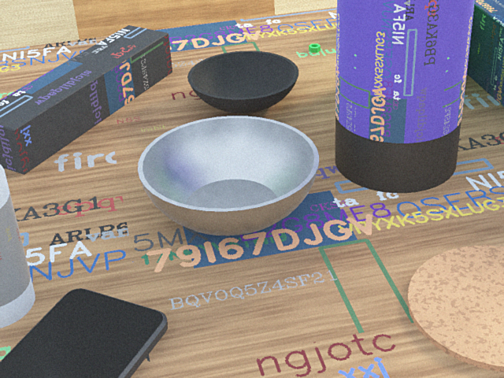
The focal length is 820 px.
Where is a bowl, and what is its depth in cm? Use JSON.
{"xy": [229, 173], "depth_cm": 58.6}
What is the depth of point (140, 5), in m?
2.229
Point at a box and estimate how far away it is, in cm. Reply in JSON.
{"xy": [79, 95], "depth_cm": 64.0}
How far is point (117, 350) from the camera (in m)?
0.441
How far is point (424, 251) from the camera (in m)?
0.513
